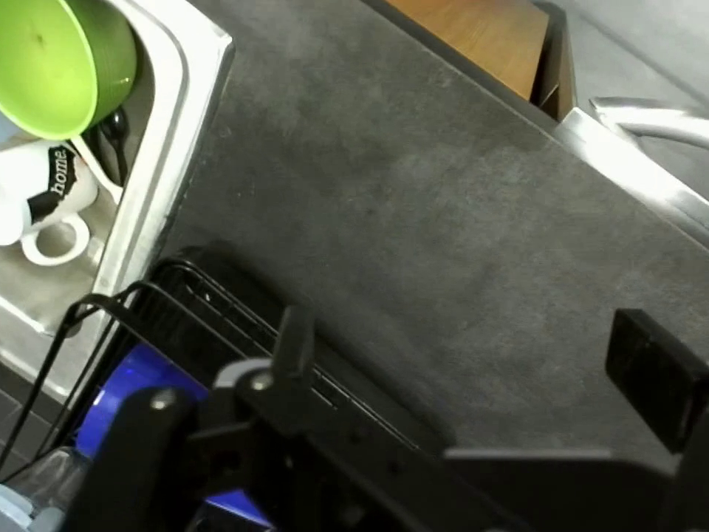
So how far away from us is point <160, 451> in this picture? (Unit: inches) Number only.
3.6
Tell me the distance between the camera and the white mug at <15, 192>. (Unit: inches) Number only.
22.0
Could you tell me how far apart the green bowl at <36, 66> and point <465, 151> really are? (Unit: inches) Number only.
17.4
Is the green bowl at <36, 66> further away from the camera than point <663, 74>? Yes or no?
No.
